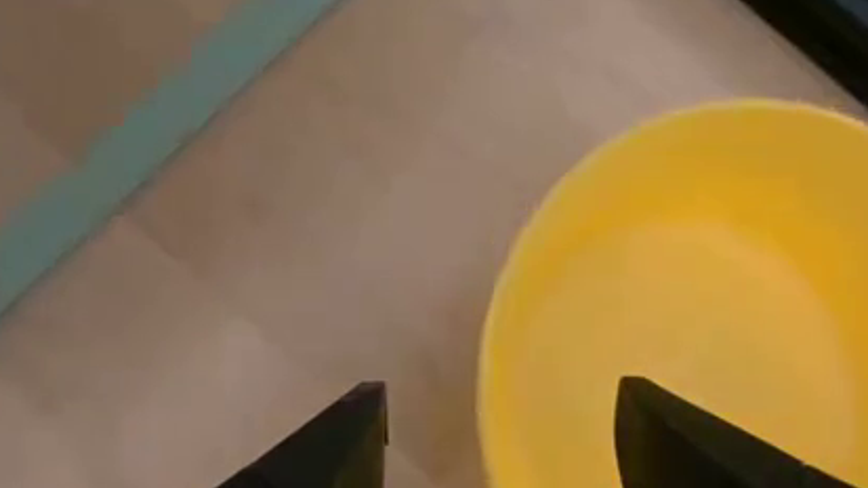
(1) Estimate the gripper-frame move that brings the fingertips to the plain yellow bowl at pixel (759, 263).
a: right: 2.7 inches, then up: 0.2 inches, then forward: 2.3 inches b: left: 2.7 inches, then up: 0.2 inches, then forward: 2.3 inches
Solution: a: right: 2.7 inches, then up: 0.2 inches, then forward: 2.3 inches
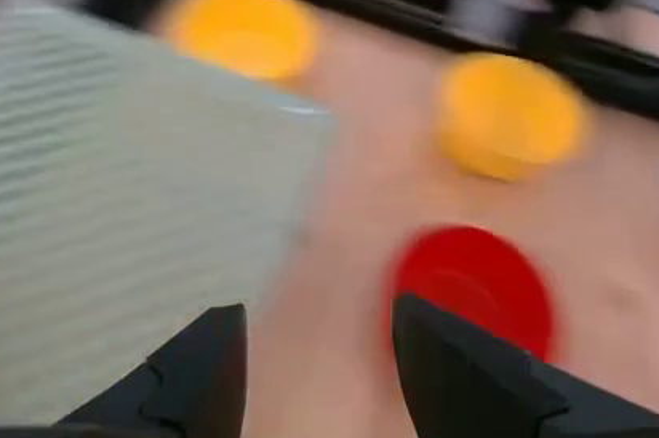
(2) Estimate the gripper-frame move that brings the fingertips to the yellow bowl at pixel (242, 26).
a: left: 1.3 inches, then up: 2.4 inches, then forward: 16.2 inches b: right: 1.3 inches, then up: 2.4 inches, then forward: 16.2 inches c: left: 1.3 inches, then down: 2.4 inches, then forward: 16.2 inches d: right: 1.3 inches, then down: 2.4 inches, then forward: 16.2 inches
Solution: a: left: 1.3 inches, then up: 2.4 inches, then forward: 16.2 inches
